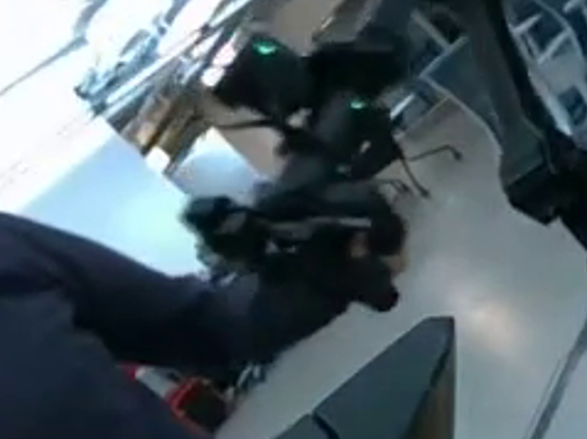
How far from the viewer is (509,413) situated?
2689 millimetres

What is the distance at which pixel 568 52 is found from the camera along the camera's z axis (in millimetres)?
3755

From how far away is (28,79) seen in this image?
185.30 inches

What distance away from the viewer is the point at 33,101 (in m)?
4.77

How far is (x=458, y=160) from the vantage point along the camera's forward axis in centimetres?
491.7

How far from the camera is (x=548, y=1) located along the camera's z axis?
13.108 ft

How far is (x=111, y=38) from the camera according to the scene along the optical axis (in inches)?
191.54

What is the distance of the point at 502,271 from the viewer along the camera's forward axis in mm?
3844

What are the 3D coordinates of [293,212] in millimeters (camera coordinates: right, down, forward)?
(3, -5, 599)

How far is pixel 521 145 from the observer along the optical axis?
0.74m
